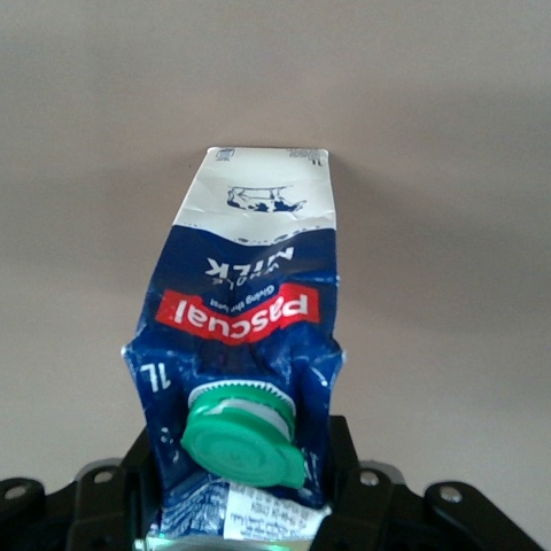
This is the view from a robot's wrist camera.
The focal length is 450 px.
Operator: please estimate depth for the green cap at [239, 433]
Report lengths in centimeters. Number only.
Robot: 11.1
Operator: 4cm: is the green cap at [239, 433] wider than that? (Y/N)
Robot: N
